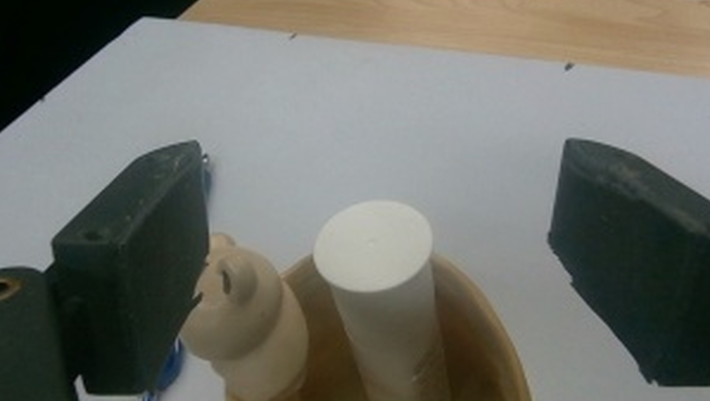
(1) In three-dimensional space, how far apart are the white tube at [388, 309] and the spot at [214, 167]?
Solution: Approximately 8.6 inches.
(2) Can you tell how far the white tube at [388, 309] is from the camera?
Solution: It's about 4.4 inches away.
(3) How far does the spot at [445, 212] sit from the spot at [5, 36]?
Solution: It comes to 28.4 inches.
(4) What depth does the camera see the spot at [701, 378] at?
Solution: 3.1 inches or so.
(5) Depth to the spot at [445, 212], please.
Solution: That's 9.3 inches.
